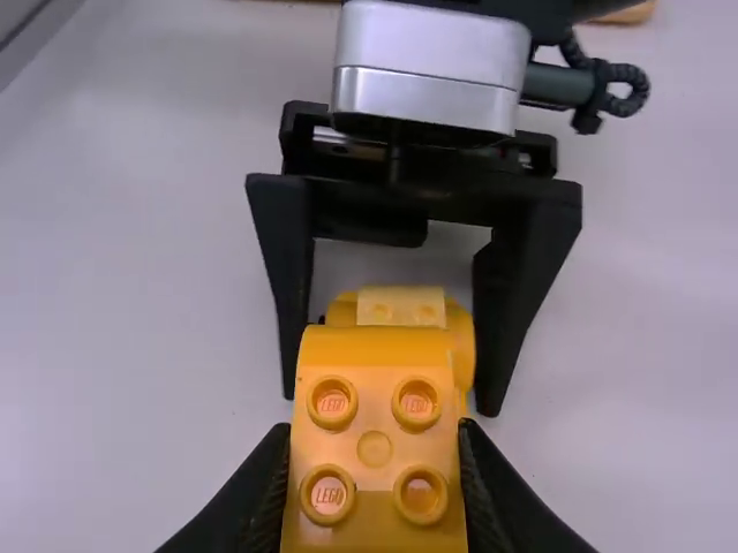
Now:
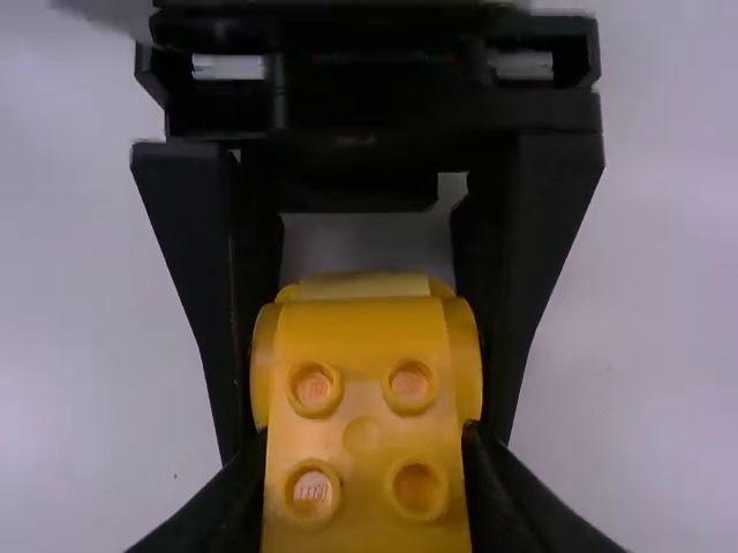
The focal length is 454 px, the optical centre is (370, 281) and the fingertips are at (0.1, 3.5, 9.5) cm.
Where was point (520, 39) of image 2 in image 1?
[511, 144]
